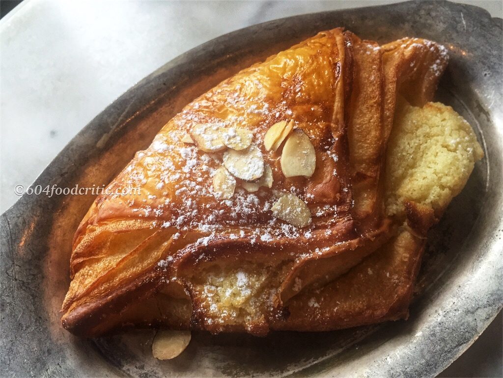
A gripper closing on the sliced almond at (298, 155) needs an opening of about 0.013 m.
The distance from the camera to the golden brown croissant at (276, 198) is 0.221 m.
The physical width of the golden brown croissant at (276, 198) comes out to 0.104 m.
